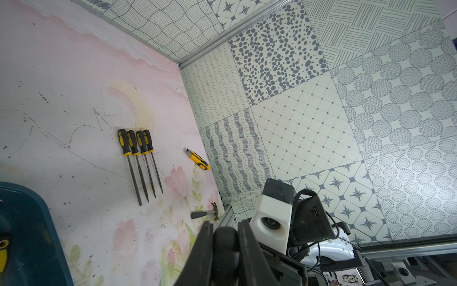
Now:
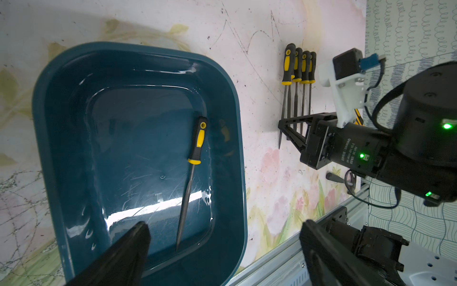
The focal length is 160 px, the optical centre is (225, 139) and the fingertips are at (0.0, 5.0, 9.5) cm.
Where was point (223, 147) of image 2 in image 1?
[43, 254]
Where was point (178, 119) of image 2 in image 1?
out of view
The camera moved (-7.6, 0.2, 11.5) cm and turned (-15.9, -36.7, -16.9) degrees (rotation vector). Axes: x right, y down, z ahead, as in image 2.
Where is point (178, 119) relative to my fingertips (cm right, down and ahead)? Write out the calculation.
In image 1: out of view, so can't triangulate
Depth by eye ≈ 21.3 cm
Right of the camera ≈ -6.3 cm
Down from the camera ≈ -2.5 cm
Offset = (right, down, depth) - fingertips = (-6.3, -2.5, 21.3) - (0.0, 5.0, 9.5) = (-6.3, -7.5, 11.8) cm
If I closed now, would that point be between the fingertips? no
